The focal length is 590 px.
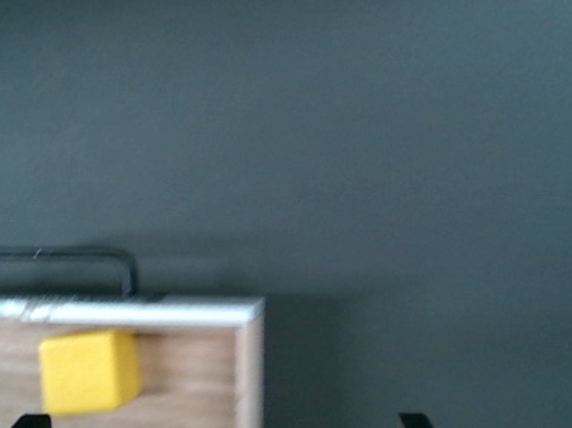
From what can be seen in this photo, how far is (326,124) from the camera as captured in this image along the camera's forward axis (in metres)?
0.489

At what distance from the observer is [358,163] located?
0.491 m

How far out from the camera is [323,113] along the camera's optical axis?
489 mm

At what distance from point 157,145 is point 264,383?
227mm

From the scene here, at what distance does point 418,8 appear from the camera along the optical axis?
0.479 meters

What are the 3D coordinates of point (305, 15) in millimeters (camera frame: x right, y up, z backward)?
(15, 162, -483)

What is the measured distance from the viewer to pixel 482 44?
47.9 cm

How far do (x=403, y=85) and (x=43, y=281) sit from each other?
1.140 ft

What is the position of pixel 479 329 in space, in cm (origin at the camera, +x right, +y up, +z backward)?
(16.2, -9.7, -49.7)

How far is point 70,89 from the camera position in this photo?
0.495m

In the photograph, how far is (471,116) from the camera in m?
0.484

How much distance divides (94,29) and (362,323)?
339 millimetres

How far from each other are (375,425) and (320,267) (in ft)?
0.482

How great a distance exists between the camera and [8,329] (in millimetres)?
415
